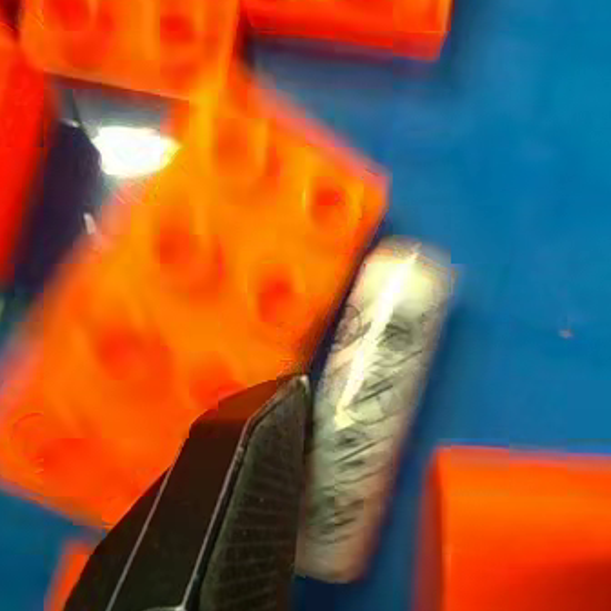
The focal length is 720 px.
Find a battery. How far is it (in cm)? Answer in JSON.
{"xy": [375, 408], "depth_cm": 10.3}
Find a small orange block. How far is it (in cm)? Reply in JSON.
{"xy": [560, 597], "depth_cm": 8.4}
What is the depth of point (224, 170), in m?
0.101
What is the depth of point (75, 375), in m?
0.094
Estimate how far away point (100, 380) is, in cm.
9.4
